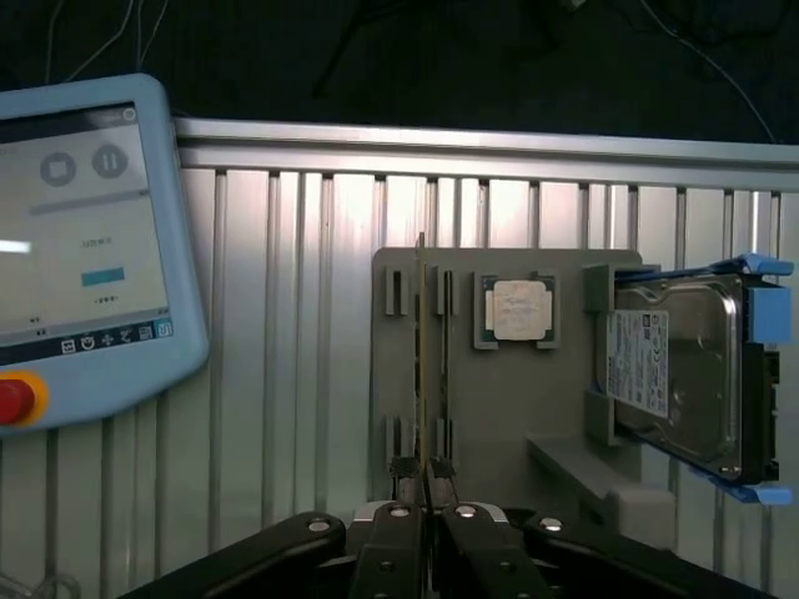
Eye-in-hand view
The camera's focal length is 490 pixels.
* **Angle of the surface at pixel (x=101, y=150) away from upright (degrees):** 88
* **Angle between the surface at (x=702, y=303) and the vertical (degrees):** 3
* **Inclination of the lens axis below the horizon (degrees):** 86
